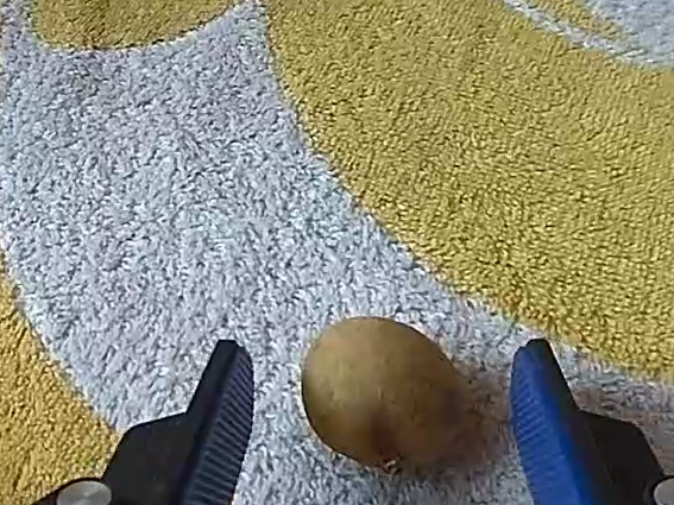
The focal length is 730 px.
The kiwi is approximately 1.0 inches in width.
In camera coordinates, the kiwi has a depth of 4.5 inches.
